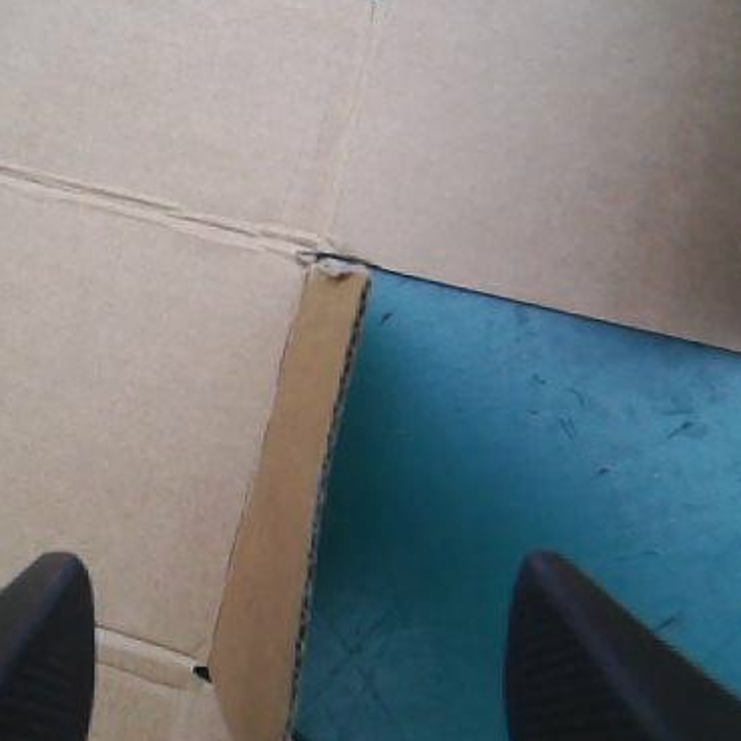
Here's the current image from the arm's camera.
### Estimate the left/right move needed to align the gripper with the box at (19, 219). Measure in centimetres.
6.7 cm to the left

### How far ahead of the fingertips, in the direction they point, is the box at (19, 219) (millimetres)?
138 mm

